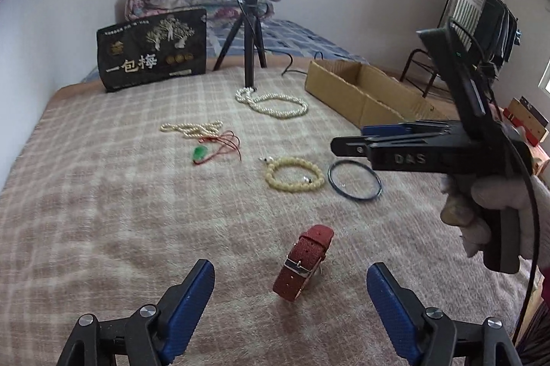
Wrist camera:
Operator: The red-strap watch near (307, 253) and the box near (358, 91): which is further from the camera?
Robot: The box.
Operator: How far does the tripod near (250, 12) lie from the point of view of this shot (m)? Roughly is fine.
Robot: 0.33 m.
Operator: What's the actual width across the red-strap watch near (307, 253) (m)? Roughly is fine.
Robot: 0.02 m.
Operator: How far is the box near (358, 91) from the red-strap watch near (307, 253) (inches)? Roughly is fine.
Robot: 11 in.
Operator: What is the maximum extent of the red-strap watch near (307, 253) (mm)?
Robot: 61 mm.
